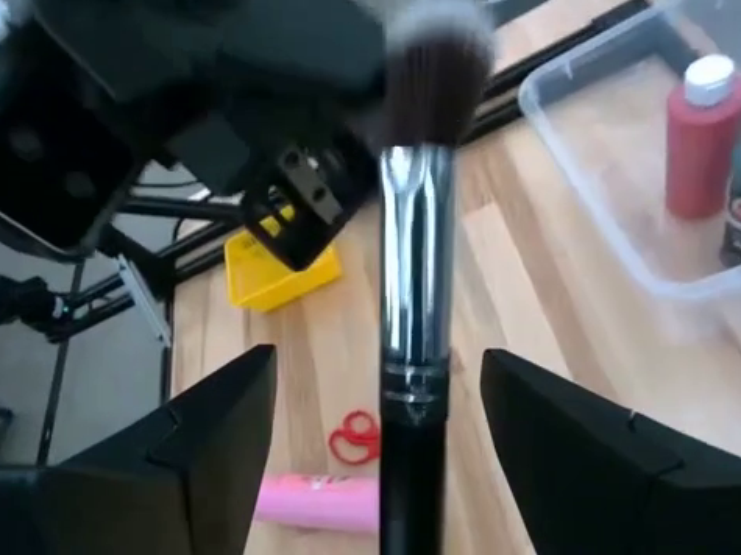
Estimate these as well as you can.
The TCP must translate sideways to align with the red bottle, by 0.263 metres right.
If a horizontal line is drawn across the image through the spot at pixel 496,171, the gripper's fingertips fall below it.
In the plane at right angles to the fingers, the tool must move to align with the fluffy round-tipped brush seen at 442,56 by 0.007 metres right and 0.061 metres up.
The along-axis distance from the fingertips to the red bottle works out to 0.296 metres.
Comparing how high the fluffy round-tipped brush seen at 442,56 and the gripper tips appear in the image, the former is higher.
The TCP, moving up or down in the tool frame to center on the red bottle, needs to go 0.050 metres up.
